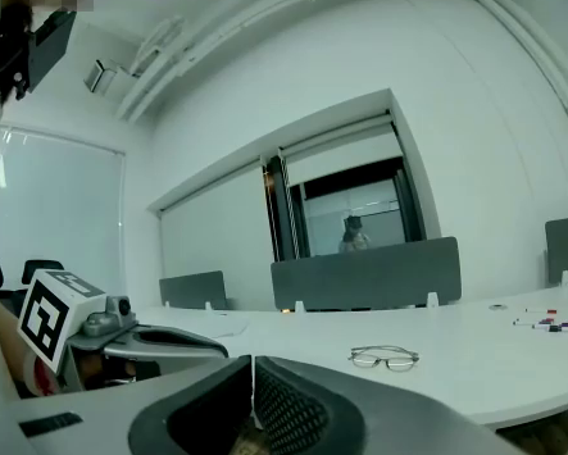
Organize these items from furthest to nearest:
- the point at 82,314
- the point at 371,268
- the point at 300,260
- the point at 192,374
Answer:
1. the point at 300,260
2. the point at 371,268
3. the point at 82,314
4. the point at 192,374

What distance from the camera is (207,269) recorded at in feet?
4.81

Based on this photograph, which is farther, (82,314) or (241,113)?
(241,113)

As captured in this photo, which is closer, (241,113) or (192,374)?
(192,374)

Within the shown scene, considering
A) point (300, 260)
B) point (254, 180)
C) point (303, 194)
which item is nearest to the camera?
point (300, 260)

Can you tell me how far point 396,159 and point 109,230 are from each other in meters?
2.37

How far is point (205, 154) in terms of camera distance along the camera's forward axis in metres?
1.42

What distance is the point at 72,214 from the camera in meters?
1.14

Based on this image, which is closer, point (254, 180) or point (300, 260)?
point (300, 260)

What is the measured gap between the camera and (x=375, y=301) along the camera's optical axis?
2.476 feet

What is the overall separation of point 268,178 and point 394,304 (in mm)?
1091

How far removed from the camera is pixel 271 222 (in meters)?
1.31

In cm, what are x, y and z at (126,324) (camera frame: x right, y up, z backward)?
(-15.7, -9.5, -14.0)

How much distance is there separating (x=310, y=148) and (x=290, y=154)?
0.14 metres

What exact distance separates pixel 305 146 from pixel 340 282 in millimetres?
898

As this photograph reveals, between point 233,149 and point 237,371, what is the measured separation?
1396mm

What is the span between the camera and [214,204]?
1.51 meters

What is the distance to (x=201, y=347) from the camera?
136 millimetres

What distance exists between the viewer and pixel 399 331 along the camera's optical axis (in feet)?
1.69

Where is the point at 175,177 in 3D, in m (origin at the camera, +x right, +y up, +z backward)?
(-0.955, 0.478, -1.570)

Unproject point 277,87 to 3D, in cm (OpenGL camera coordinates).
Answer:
(-1.6, 95.7, -122.0)

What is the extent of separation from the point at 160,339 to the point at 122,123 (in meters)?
2.62

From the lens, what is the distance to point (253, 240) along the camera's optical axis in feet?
4.33
